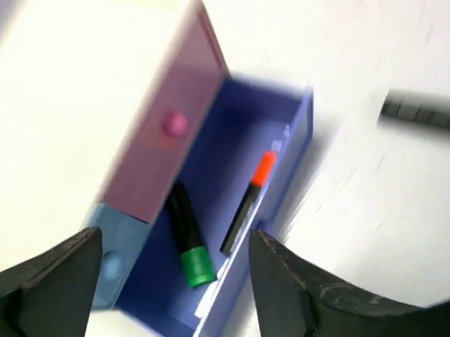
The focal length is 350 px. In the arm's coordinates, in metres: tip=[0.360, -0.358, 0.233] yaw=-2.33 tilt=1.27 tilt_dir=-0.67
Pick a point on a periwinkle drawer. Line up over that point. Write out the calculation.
Periwinkle drawer: pixel (296, 150)
Spot straight below the gripper: (232, 283)
Gap right in the picture ≈ 0.062 m
Gap up in the picture ≈ 0.115 m
Picture right, in the arm's axes = (cos(yaw), sin(yaw)) = (cos(-2.33), sin(-2.33)) = (-0.688, -0.725)
Picture up, in the arm's axes = (-sin(yaw), cos(yaw)) = (0.725, -0.688)
Move = gap right × picture right + gap up × picture up = 0.062 × (-0.688, -0.725) + 0.115 × (0.725, -0.688) = (0.041, -0.124) m
Goal = tip + move = (0.360, -0.358) + (0.041, -0.124) = (0.401, -0.482) m
Length of the move = √(0.041² + (-0.124)²) = 0.131 m
Lined up already (within 0.02 m)? 0.131 ≥ 0.02, so no
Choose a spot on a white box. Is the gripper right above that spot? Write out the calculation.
White box: pixel (40, 113)
Spot straight below the gripper: (232, 283)
Gap right in the picture ≈ -0.122 m
Gap up in the picture ≈ 0.116 m
Picture right, in the arm's axes = (cos(yaw), sin(yaw)) = (cos(-2.33), sin(-2.33)) = (-0.688, -0.725)
Picture up, in the arm's axes = (-sin(yaw), cos(yaw)) = (0.725, -0.688)
Move = gap right × picture right + gap up × picture up = -0.122 × (-0.688, -0.725) + 0.116 × (0.725, -0.688) = (0.168, 0.009) m
Goal = tip + move = (0.360, -0.358) + (0.168, 0.009) = (0.528, -0.349) m
Length of the move = √(0.168² + 0.009²) = 0.168 m
Lined up (within 0.02 m)? 0.168 ≥ 0.02, so no
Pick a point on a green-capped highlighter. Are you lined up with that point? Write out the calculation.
Green-capped highlighter: pixel (189, 235)
Spot straight below the gripper: (232, 283)
Gap right in the picture ≈ -0.045 m
Gap up in the picture ≈ 0.052 m
Picture right, in the arm's axes = (cos(yaw), sin(yaw)) = (cos(-2.33), sin(-2.33)) = (-0.688, -0.725)
Picture up, in the arm's axes = (-sin(yaw), cos(yaw)) = (0.725, -0.688)
Move = gap right × picture right + gap up × picture up = -0.045 × (-0.688, -0.725) + 0.052 × (0.725, -0.688) = (0.069, -0.003) m
Goal = tip + move = (0.360, -0.358) + (0.069, -0.003) = (0.429, -0.361) m
Length of the move = √(0.069² + (-0.003)²) = 0.069 m
Lined up (within 0.02 m)? 0.069 ≥ 0.02, so no
